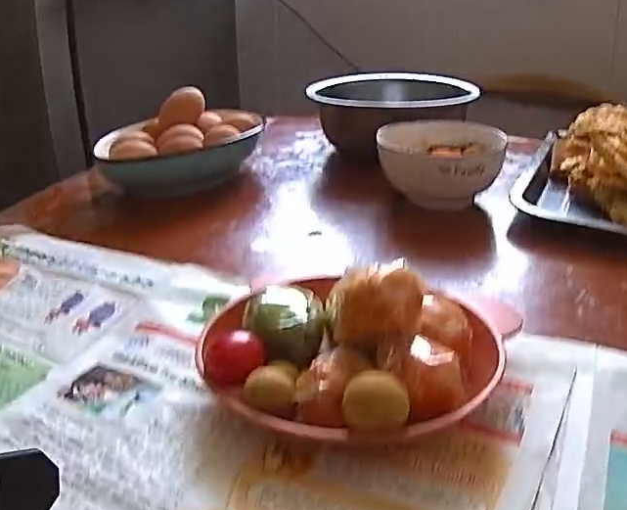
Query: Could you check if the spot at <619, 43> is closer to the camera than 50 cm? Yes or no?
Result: No.
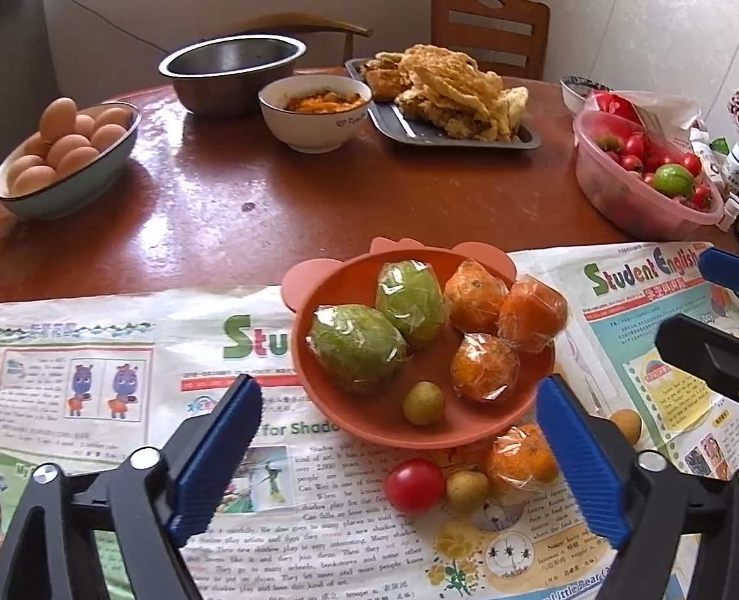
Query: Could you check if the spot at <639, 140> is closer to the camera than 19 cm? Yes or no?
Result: No.
